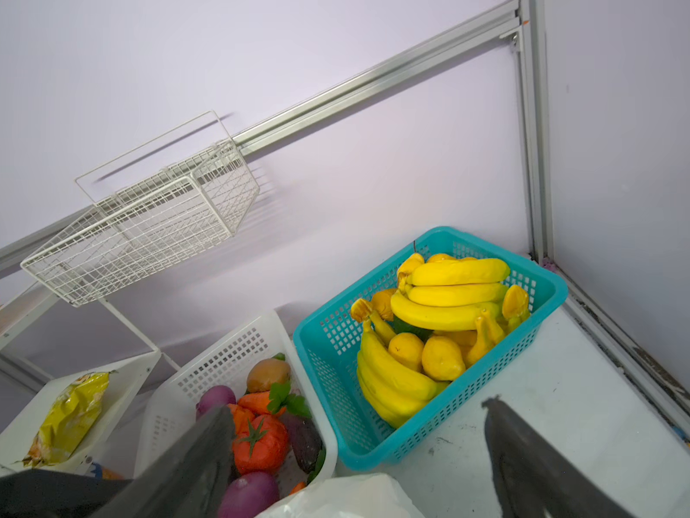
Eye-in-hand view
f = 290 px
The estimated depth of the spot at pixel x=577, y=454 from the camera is 326 millimeters.
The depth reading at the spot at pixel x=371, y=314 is 493 millimeters.
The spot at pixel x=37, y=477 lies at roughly 189 millimeters from the camera.
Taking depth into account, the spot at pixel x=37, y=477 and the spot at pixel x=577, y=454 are 481 millimeters apart.
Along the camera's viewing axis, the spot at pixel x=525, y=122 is 453 millimeters out.
